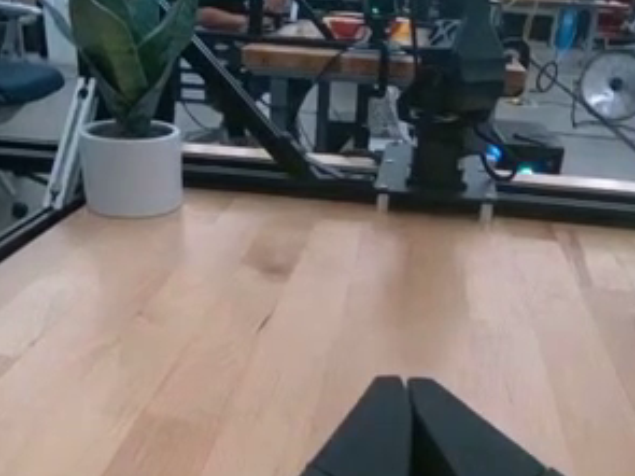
Q1. Would you mind estimating how wide the white pot near column 132, row 166 is? Measure in inches.
A1. 3.7 inches

Q2. what is distance of the potted plant near column 132, row 46 to the camera
Measure in inches.
A2. 24.2 inches

Q3. Can you tell how far the white pot near column 132, row 166 is from the camera? Measure in inches.
A3. 25.9 inches

